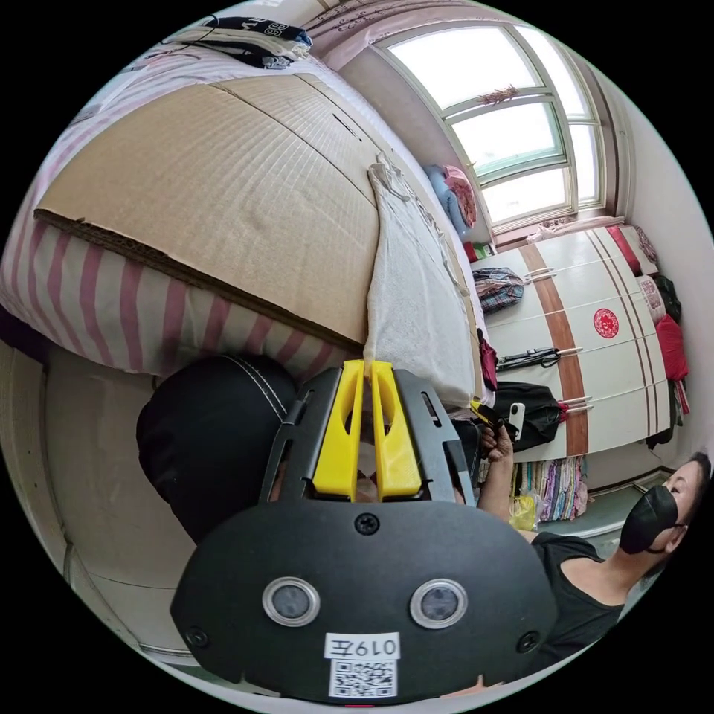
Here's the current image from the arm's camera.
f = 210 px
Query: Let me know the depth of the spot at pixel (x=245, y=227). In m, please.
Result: It's 0.196 m away.
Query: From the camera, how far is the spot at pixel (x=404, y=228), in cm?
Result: The camera is 59.2 cm from the spot at pixel (x=404, y=228).
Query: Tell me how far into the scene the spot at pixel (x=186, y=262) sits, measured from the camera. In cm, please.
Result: About 14.4 cm.
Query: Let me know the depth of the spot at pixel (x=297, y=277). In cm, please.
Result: Its depth is about 25.4 cm.
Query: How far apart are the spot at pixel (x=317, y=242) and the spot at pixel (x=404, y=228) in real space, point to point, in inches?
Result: The distance is about 17.4 in.
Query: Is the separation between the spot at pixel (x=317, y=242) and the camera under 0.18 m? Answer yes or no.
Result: no
